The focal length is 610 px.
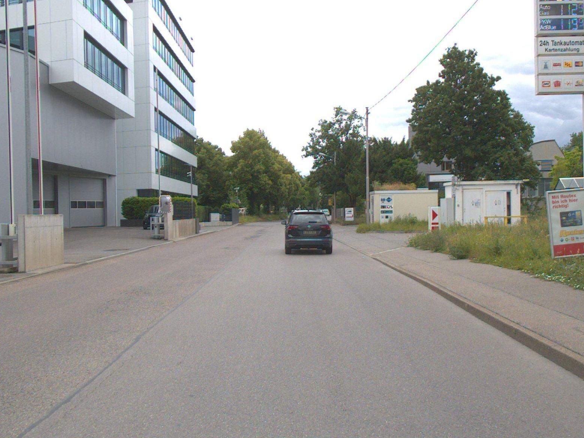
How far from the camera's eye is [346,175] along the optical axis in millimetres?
65499

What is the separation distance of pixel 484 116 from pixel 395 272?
37.9 meters

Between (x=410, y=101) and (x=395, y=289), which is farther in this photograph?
(x=410, y=101)

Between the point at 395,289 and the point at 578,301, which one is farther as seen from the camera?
the point at 395,289

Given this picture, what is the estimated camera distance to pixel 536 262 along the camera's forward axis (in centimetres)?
1270

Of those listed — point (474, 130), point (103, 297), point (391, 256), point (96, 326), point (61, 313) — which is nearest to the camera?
point (96, 326)

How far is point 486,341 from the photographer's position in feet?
23.7

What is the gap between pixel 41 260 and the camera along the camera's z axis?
16.4 meters

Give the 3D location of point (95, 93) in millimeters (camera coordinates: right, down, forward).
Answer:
(-12146, -7414, 37618)

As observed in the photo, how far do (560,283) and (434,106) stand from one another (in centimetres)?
4085

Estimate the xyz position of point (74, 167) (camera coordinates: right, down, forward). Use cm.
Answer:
(-1389, -311, 3885)

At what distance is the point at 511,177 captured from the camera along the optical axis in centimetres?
4854

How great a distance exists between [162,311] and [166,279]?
4896mm

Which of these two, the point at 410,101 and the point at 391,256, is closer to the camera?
the point at 391,256

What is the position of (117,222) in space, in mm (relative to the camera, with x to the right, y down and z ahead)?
(-13792, 244, 47925)

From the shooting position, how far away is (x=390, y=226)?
41.4 metres

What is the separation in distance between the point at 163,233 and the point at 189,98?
41577mm

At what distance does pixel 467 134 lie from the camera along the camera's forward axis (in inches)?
1935

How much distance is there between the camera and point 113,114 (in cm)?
4523

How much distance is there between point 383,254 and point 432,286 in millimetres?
9011

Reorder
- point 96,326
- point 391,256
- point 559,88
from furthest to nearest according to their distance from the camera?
point 391,256, point 559,88, point 96,326

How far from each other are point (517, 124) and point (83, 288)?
152ft

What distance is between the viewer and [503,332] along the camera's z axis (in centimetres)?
773
